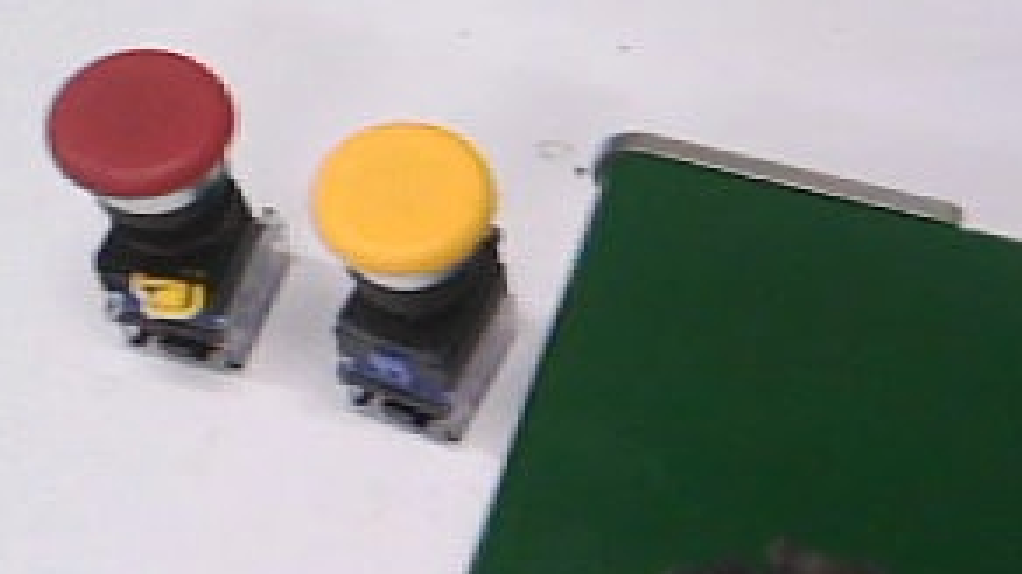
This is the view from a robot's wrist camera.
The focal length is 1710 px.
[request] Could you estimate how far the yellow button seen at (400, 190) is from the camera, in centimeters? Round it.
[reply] Depth: 36 cm.
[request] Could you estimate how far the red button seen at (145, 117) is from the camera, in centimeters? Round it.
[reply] Depth: 36 cm.
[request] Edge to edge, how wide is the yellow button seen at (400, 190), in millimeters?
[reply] Best guess: 37 mm.
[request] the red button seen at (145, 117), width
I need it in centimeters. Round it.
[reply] My estimate is 4 cm.
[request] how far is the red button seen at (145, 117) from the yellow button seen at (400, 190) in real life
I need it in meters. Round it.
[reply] Approximately 0.06 m.
